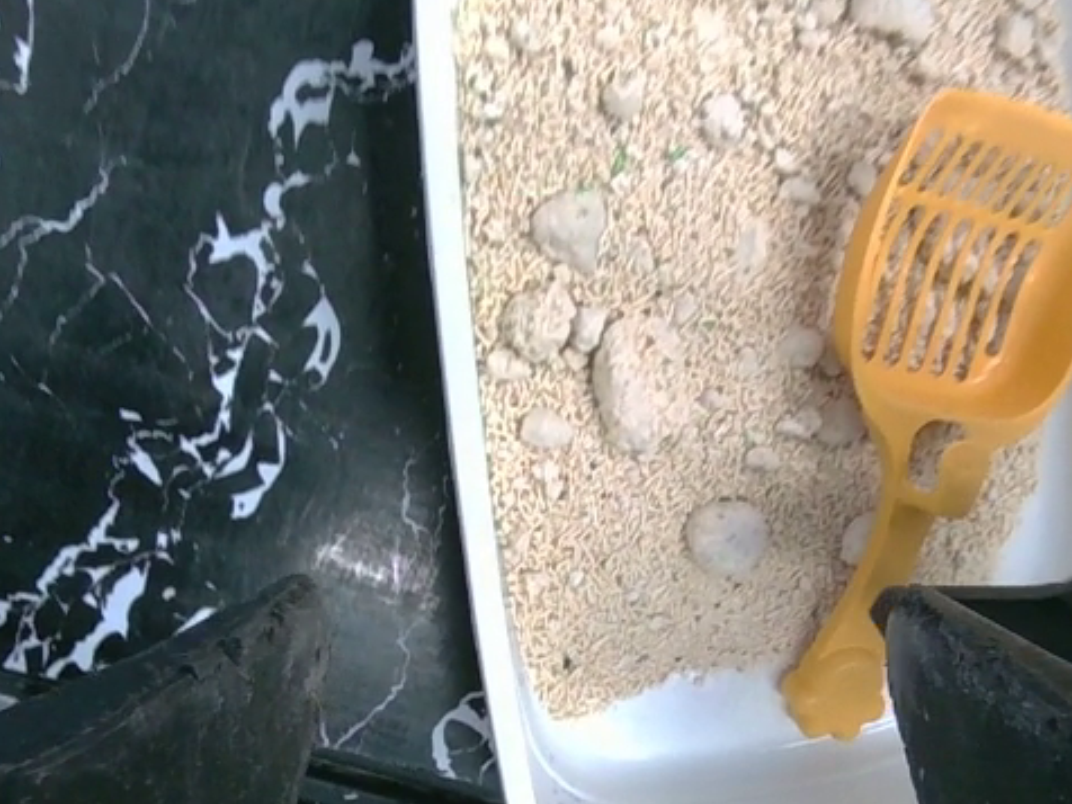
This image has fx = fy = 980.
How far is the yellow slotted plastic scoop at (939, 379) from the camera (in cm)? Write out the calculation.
Physical size ≈ 24.3 cm
Edges: (814, 734), (1036, 106)
Apparent size = √((1036 - 814)² + (734 - 106)²) = 666 px
Distance = focal length · physical size / apparent size = 980 · 24.3 / 666 = 35.8 cm
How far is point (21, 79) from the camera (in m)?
0.284
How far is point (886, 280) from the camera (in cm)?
35.2
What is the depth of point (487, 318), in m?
0.317
